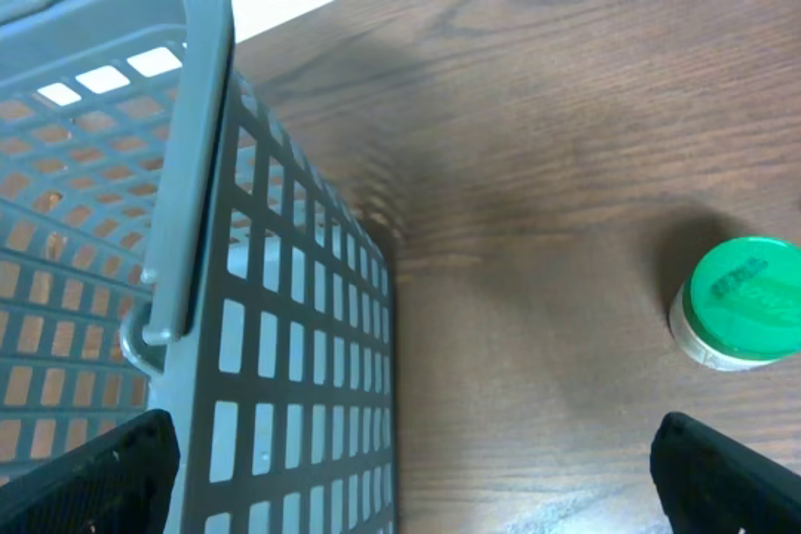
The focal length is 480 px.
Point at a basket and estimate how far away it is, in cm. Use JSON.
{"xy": [143, 199], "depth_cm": 36.2}
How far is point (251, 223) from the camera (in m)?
0.19
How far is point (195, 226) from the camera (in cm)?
13.7
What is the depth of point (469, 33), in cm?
47.0
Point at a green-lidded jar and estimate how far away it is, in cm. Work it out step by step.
Pixel: (754, 304)
Edge pixels: (722, 243), (775, 361)
Span in pixels = sqrt((775 - 722)^2 + (361 - 243)^2) = 129 px
Real span: about 6.6 cm
Distance from the camera = focal length * real span / span in pixels = 480 * 6.6 / 129 = 24.6 cm
